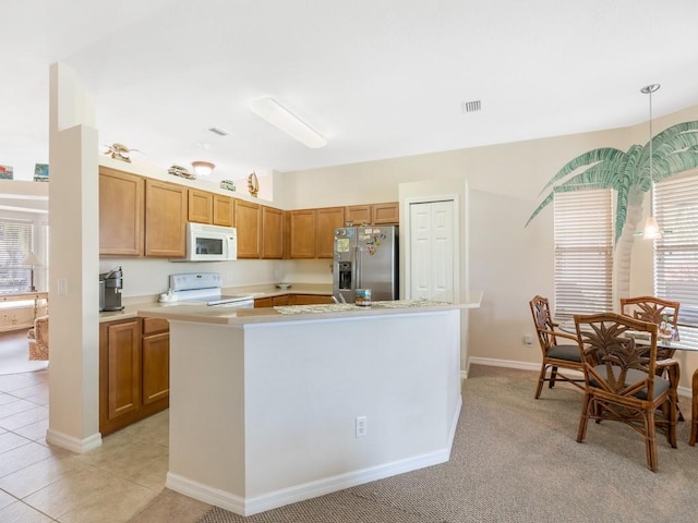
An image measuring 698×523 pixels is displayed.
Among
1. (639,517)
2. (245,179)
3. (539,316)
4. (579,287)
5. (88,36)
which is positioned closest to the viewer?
(639,517)

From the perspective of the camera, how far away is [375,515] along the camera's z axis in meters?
1.79

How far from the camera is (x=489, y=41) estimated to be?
2381mm

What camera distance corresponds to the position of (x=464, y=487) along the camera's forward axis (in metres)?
2.02

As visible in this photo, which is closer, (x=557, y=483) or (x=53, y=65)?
(x=557, y=483)

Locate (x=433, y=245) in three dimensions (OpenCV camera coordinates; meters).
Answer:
(1.08, -0.20, 4.23)

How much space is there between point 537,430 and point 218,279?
3.89 m

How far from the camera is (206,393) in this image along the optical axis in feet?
6.21

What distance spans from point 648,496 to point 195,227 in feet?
14.4

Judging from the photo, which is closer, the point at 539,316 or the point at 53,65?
the point at 53,65

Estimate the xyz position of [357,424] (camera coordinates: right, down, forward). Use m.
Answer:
(0.05, 1.01, 2.04)

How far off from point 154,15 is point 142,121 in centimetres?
177

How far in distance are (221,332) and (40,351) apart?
4517mm

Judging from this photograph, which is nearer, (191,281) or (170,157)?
(191,281)

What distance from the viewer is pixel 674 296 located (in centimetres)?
354

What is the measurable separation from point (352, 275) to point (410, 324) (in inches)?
97.5

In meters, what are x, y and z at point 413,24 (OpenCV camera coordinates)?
(0.43, -1.59, 2.21)

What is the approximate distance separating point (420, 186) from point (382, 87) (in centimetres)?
154

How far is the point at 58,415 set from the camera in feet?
8.39

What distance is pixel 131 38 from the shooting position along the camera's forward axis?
2312 mm

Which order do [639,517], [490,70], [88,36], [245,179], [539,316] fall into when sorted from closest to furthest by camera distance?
[639,517] < [88,36] < [490,70] < [539,316] < [245,179]

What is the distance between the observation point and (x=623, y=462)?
2.29 m

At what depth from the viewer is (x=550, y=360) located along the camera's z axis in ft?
10.7
